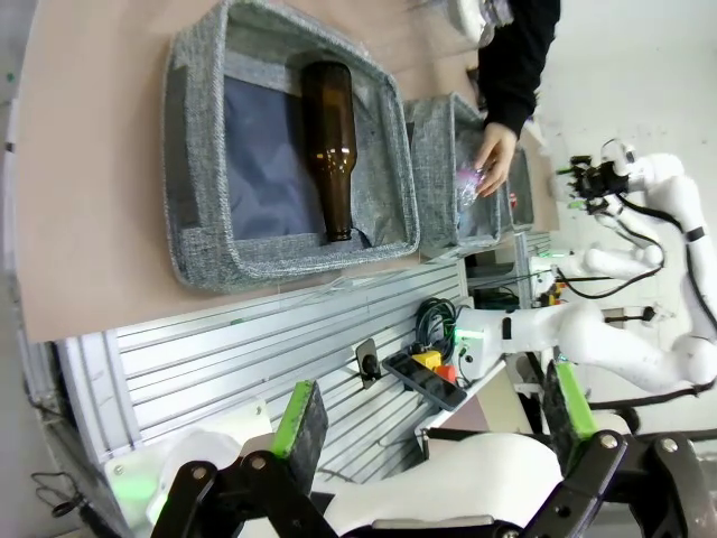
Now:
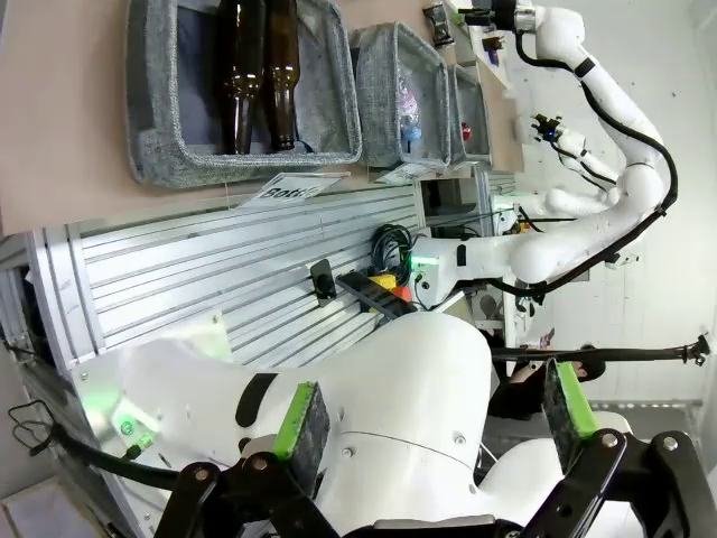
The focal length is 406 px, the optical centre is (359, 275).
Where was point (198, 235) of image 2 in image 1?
[243, 321]
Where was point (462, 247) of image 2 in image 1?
[507, 320]
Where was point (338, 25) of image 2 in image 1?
[394, 99]
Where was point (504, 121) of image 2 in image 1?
[540, 180]
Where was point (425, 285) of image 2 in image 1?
[468, 358]
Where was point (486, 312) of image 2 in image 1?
[523, 374]
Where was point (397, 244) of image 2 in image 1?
[441, 318]
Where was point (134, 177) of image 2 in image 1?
[177, 278]
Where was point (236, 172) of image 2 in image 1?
[294, 277]
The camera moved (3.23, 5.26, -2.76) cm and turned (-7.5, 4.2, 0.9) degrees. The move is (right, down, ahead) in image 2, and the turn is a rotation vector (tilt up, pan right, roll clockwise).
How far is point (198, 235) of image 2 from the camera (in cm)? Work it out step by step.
Same point in image 1: (243, 321)
Lens distortion: too large to triangulate
Estimated depth ≈ 53.9 cm
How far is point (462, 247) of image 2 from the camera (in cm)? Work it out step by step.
Same point in image 1: (507, 320)
Lens distortion: too large to triangulate
Estimated depth ≈ 103.2 cm
